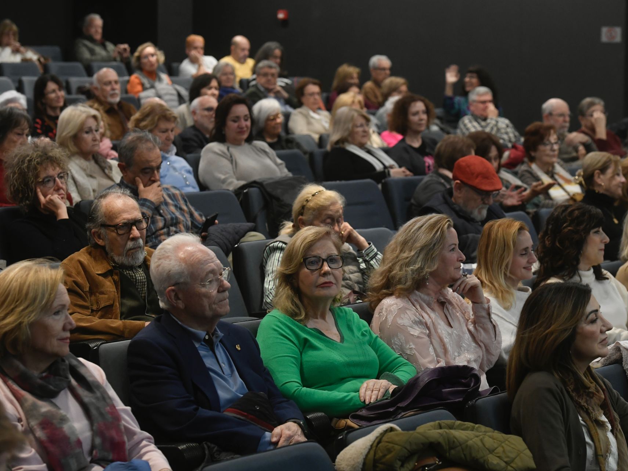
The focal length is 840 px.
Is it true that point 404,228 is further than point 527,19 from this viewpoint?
No

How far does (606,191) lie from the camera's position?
4.86m

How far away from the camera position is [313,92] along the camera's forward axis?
7.06m

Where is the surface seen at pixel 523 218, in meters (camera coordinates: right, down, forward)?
(1.13, -0.09, 4.52)

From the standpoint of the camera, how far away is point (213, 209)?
13.5ft

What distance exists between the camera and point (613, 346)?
9.09ft

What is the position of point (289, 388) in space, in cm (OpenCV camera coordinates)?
(-7, 46, 252)

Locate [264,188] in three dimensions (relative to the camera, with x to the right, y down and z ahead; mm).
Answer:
(-260, -246, 4368)

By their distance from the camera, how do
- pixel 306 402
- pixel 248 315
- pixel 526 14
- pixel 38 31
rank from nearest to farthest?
pixel 306 402 → pixel 248 315 → pixel 526 14 → pixel 38 31

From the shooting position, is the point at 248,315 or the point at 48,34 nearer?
the point at 248,315

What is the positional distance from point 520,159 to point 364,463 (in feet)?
15.8

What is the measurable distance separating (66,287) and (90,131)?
5.66 ft

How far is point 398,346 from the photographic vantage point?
2798 millimetres

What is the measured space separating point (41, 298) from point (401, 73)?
8.56 m

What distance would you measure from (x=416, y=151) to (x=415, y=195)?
1375 mm

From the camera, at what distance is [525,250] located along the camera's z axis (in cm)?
314

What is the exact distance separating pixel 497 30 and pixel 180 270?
25.1ft

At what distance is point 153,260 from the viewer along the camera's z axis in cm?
244

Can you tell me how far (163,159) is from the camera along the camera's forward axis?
15.4ft

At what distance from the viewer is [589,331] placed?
2.29 metres

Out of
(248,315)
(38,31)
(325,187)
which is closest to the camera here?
(248,315)

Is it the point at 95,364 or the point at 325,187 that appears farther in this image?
the point at 325,187

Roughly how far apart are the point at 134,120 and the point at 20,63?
4.13 m
